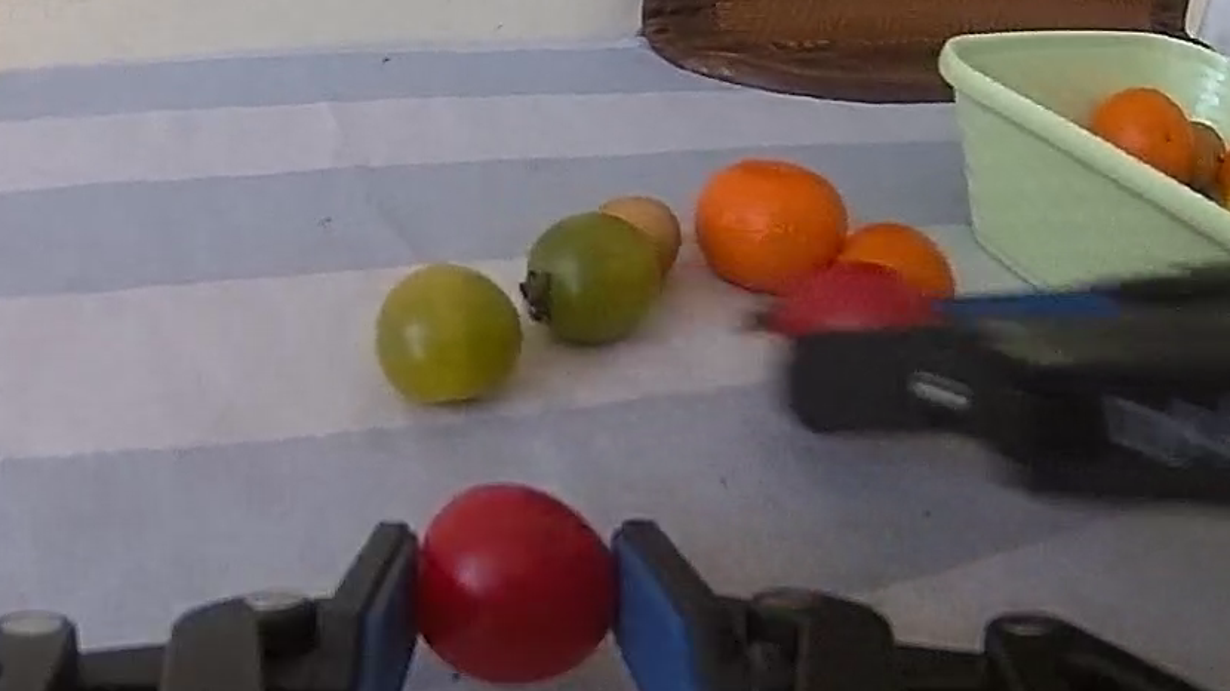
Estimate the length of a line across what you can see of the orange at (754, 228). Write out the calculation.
Actual size ~ 3.7 cm
Endpoints: (705, 259), (829, 183)
Size in the image = sqrt((829 - 705)**2 + (259 - 183)**2) = 145 px
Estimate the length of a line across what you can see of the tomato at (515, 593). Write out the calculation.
Actual size ~ 2.6 cm
Endpoints: (515, 485), (515, 682)
Size in the image = 682 - 485 = 197 px
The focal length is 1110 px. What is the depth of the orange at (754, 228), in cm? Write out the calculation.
Distance from the camera = focal length * actual size / size in the image = 1110 * 3.7 / 145 = 28.3 cm
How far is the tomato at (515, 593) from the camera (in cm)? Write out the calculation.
Distance from the camera = focal length * actual size / size in the image = 1110 * 2.6 / 197 = 14.6 cm
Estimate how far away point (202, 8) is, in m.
0.412
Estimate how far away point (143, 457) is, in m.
0.203
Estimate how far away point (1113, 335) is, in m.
0.123
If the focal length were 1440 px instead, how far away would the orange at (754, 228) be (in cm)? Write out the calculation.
Distance from the camera = focal length * actual size / size in the image = 1440 * 3.7 / 145 = 36.7 cm
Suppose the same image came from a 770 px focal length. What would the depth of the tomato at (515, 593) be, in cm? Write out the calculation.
Distance from the camera = focal length * actual size / size in the image = 770 * 2.6 / 197 = 10.2 cm
